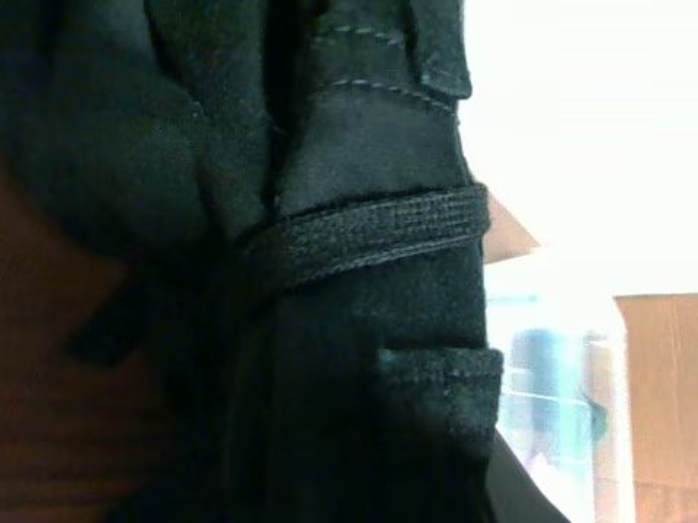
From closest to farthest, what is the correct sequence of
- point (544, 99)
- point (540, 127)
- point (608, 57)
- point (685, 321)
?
1. point (608, 57)
2. point (544, 99)
3. point (540, 127)
4. point (685, 321)

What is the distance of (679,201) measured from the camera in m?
0.653

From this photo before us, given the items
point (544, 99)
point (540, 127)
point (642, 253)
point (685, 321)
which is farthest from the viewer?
point (685, 321)

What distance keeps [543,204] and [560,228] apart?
4.65 inches

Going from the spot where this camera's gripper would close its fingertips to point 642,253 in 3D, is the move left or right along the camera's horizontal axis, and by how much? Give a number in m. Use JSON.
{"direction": "right", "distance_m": 0.558}

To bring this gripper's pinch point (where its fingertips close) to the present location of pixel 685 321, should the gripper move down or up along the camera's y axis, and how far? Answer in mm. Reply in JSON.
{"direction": "down", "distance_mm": 102}

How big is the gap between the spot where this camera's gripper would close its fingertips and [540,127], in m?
0.482

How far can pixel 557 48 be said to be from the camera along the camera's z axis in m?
0.386

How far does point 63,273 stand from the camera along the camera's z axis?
171 millimetres

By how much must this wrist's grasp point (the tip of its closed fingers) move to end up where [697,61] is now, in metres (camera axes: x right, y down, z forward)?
(0.301, -0.209, 0.297)

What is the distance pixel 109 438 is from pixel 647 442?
3.792ft

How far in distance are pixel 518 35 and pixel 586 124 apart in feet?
0.539

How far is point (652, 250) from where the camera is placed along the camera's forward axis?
859 millimetres

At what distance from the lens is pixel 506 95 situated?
44.7 cm

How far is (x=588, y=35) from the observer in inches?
14.58

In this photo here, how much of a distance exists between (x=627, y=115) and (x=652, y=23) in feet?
0.422

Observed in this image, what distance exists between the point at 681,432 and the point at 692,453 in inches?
1.80

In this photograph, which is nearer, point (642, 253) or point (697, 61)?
point (697, 61)

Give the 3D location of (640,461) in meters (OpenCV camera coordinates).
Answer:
(0.645, 0.443, 0.998)

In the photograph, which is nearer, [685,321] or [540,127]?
[540,127]

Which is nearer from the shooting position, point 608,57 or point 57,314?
point 57,314

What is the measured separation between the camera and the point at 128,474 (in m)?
0.190

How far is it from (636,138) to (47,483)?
58.8 centimetres

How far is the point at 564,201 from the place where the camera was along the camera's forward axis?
66.7cm

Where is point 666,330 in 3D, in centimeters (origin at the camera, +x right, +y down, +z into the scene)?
(72.3, 15.7, 102.4)

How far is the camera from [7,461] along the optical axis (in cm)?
16.3

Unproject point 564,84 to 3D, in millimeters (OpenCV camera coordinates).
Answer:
(203, -166, 429)
